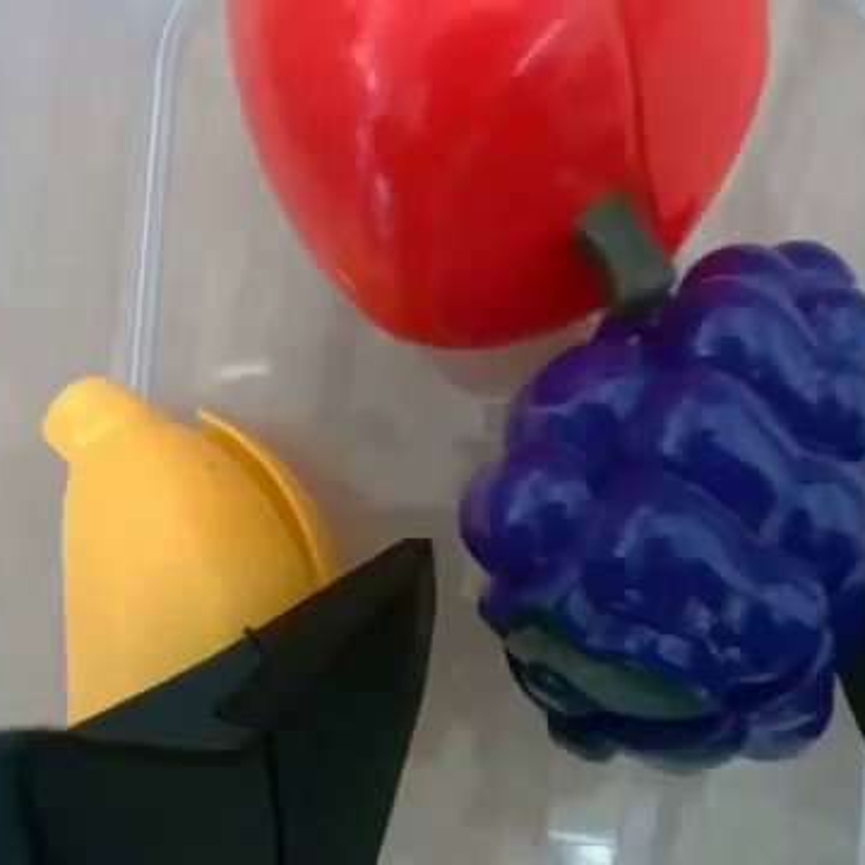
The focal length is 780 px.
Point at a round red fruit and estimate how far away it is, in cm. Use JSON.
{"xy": [498, 145], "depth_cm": 7.7}
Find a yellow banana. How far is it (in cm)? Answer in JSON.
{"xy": [174, 553], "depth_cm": 9.1}
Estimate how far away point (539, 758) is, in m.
0.122
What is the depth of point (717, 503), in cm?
7.8
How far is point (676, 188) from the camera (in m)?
0.086
